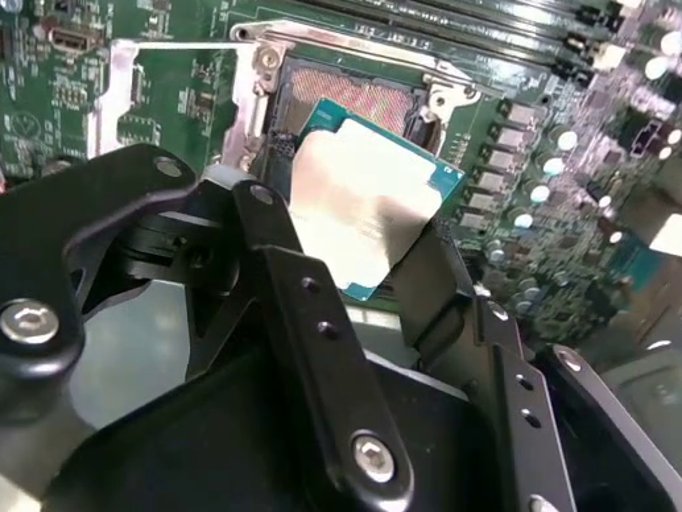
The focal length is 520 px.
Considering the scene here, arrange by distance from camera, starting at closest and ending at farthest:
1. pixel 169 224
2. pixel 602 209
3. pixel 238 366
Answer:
pixel 238 366
pixel 169 224
pixel 602 209

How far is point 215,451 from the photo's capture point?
63 millimetres

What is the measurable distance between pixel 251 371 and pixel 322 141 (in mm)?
80

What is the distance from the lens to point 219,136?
0.220 m

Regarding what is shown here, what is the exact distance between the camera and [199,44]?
0.196 metres

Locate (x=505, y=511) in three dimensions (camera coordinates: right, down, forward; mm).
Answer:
(21, 33, 70)

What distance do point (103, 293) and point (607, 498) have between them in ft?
0.331

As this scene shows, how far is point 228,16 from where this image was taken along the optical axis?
192 millimetres

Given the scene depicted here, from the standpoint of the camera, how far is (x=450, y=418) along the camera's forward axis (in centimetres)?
9.1

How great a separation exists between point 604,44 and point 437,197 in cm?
9.9

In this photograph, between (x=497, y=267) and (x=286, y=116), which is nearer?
(x=286, y=116)

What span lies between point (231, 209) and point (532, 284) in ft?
0.661

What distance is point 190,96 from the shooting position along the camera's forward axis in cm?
20.9

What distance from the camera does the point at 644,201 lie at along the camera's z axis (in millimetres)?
235

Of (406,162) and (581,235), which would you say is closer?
(406,162)

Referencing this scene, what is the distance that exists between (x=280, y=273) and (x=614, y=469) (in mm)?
72

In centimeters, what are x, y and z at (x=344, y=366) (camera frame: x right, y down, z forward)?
(0.0, 1.6, 7.6)

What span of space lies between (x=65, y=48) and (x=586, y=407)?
0.212 metres

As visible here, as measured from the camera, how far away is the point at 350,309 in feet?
0.909

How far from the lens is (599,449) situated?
104 millimetres

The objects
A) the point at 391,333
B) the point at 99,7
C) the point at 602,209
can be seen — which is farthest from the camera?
the point at 391,333

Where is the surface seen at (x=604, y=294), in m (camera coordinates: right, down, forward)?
(0.130, 0.019, 0.264)
